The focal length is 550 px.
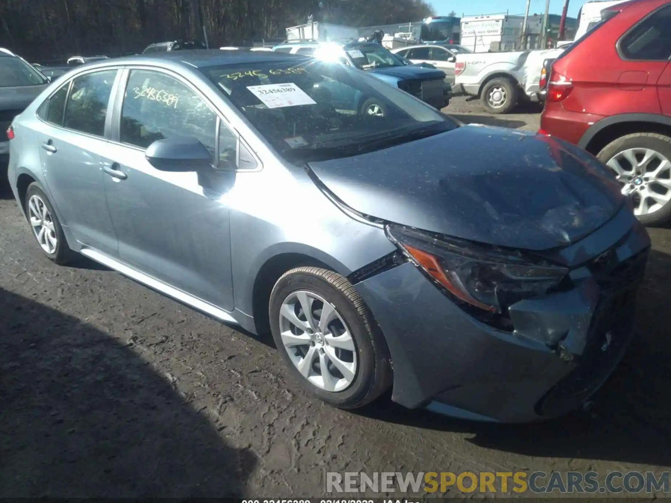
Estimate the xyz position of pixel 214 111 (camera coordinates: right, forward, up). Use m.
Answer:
(-0.65, 2.99, 0.76)

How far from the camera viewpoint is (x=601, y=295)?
2289 mm

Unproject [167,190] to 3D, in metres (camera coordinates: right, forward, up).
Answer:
(-0.96, 3.17, 0.35)

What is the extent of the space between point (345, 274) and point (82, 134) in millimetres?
2525

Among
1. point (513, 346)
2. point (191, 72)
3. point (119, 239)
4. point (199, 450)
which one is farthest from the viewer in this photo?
point (119, 239)

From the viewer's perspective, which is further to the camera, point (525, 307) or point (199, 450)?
point (199, 450)

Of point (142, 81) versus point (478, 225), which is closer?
point (478, 225)

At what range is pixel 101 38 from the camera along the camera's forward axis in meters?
33.5

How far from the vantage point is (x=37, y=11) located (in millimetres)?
30097

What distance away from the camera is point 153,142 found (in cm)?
322

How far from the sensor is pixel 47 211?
14.8 feet

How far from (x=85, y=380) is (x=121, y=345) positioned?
371mm

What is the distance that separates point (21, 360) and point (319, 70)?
2.58 m

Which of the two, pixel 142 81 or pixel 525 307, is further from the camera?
pixel 142 81

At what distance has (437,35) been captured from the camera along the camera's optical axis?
41729 millimetres

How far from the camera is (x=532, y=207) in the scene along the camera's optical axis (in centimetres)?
240

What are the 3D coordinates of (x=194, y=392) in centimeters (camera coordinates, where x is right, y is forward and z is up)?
(-76, 297, -76)

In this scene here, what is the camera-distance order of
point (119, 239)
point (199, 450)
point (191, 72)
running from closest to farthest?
point (199, 450) < point (191, 72) < point (119, 239)

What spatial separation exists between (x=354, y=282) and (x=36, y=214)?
3.53 m

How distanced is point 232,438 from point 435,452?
947 mm

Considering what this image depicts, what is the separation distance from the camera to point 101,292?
4195mm

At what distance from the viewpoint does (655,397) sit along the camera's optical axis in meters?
2.65

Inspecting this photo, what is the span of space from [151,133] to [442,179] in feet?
6.04
